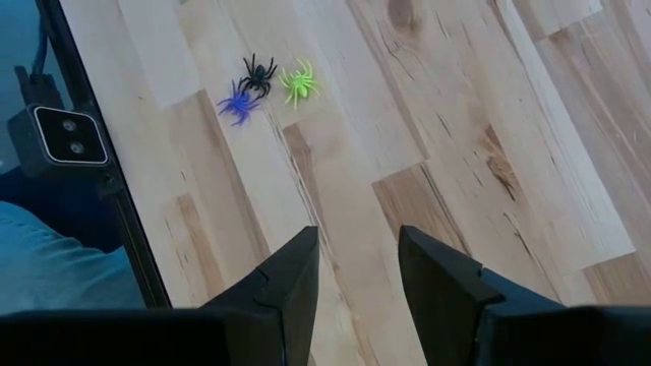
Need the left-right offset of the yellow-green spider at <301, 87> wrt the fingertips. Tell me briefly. Just about 1.3 inches left.
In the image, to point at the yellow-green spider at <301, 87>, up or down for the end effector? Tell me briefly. Up.
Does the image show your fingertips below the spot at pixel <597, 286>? No.
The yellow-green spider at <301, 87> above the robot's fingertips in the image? Yes.
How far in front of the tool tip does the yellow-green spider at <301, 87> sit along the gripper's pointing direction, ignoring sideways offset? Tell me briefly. 6.1 inches.
